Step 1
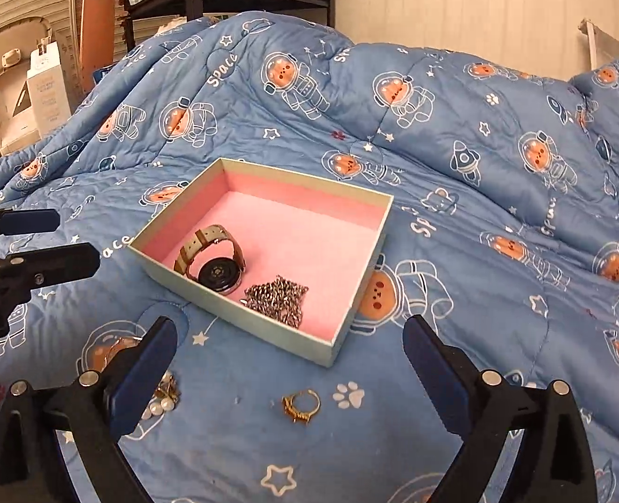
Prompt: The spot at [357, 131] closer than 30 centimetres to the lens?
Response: No.

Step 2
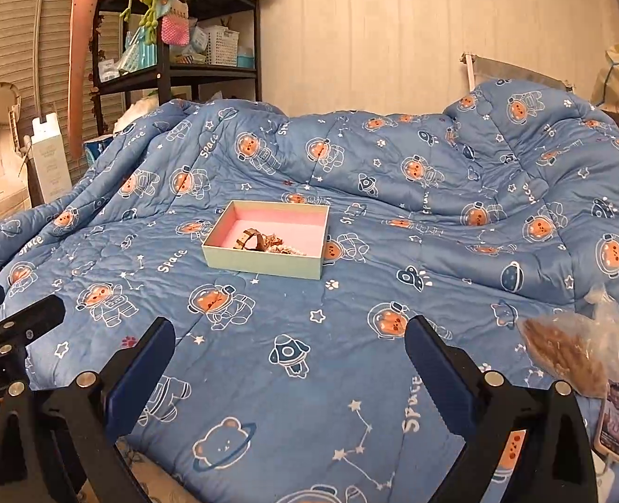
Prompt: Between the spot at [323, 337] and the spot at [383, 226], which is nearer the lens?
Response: The spot at [323, 337].

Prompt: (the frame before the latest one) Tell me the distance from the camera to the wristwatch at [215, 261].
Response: About 26.1 centimetres.

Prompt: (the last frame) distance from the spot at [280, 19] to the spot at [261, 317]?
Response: About 162.4 centimetres.

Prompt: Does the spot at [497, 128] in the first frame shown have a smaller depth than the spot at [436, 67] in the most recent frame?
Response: Yes.

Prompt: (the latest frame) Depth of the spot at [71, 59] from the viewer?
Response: About 58.9 centimetres.

